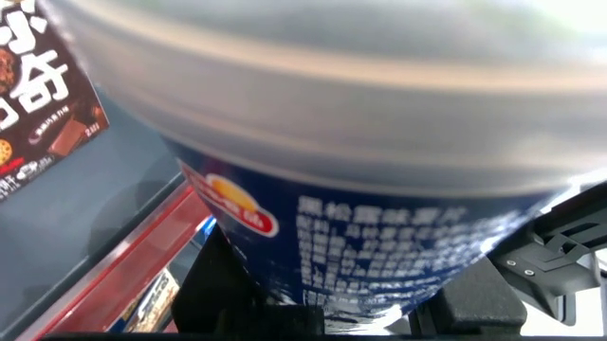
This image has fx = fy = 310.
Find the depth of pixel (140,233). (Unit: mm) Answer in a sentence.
As far as I can tell, pixel (140,233) is 210 mm from the camera.
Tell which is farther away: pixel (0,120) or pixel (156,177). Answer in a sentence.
In terms of distance to the camera, between pixel (0,120) and pixel (156,177) the larger belongs to pixel (156,177).
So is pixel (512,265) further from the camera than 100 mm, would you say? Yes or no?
Yes
